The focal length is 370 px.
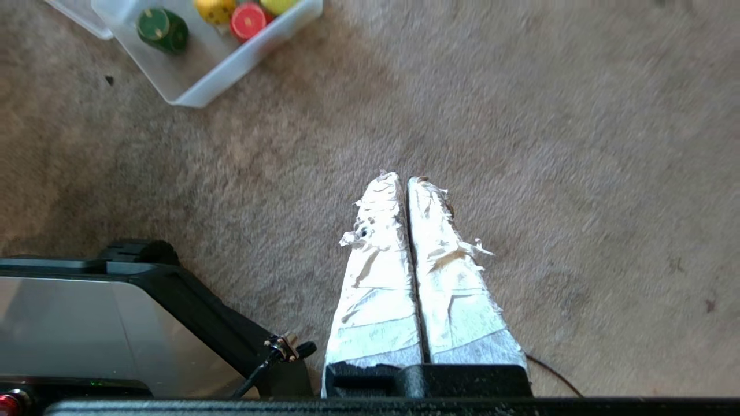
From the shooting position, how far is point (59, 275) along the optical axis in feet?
1.088

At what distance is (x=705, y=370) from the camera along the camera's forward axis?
0.598m

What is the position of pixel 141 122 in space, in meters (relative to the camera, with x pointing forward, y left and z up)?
(0.576, 0.357, 0.139)

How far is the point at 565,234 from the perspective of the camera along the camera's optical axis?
22.94 inches

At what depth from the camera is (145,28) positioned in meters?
0.515

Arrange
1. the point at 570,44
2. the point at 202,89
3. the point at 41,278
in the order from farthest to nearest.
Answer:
the point at 570,44, the point at 202,89, the point at 41,278

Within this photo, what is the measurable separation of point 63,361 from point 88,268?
84mm

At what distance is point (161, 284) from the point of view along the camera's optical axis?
0.347 meters

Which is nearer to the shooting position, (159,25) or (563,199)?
(159,25)

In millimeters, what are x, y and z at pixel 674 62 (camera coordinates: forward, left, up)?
(570, -476, 232)

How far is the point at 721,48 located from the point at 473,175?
1.424 ft

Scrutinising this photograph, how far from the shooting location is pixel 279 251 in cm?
58.3

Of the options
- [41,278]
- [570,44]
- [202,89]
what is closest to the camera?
[41,278]

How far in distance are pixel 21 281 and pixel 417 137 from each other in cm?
48.9

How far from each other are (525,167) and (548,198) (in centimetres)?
6.2

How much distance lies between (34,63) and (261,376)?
0.611 m

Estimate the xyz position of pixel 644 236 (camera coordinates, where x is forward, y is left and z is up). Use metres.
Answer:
(0.585, -0.439, -0.041)

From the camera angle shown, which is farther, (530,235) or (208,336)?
(530,235)

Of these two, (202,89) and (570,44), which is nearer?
(202,89)

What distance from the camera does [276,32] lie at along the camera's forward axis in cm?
51.6

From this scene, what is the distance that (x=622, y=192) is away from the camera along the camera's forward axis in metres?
0.580

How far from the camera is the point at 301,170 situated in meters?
0.577

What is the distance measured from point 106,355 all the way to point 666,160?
2.561 feet
